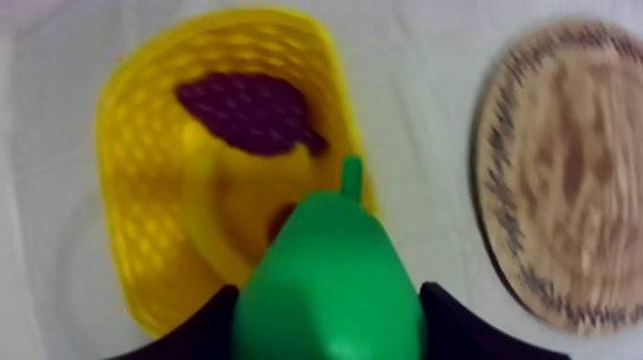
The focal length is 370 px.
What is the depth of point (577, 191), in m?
0.30
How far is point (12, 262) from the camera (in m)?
0.37
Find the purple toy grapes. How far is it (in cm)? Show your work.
Position in the image: (251, 113)
Edges: (251, 74), (251, 153)
Apparent size = 153 - 74 = 79 px
Real size ~ 7.0 cm
Depth = focal length * real size / apparent size = 370 * 7.0 / 79 = 32.8 cm
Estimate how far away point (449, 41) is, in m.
0.32
